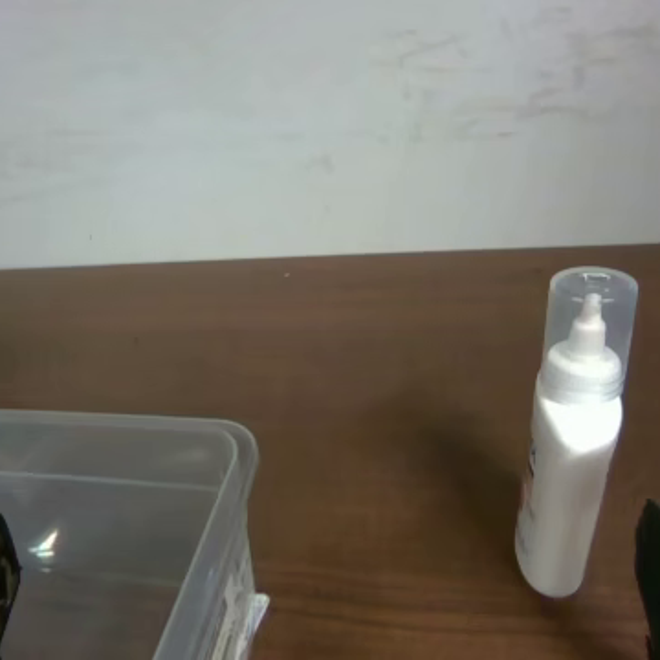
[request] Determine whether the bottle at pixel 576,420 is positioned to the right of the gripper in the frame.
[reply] Yes.
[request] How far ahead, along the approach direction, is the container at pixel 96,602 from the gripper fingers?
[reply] Still 132 mm.
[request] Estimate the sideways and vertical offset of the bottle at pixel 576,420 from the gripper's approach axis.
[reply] The gripper should go 102 mm to the right and 52 mm down.
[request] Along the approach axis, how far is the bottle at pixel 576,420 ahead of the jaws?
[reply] 115 mm in the pointing direction.
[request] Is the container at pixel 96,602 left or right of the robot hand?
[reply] Pretty sure it's left.
